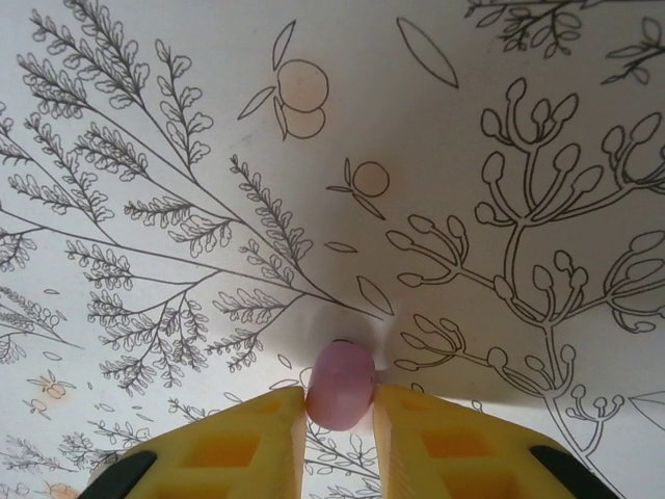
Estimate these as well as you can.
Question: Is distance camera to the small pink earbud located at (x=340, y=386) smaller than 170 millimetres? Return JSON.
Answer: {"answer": true}

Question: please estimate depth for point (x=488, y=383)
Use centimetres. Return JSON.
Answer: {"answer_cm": 9.1}

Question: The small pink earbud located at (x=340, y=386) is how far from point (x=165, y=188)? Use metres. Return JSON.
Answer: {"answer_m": 0.057}

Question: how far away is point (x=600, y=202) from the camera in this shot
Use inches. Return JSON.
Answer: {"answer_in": 2.7}

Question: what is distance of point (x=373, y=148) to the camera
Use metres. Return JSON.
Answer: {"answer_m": 0.073}

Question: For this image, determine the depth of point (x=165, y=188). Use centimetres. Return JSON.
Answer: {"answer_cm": 8.7}

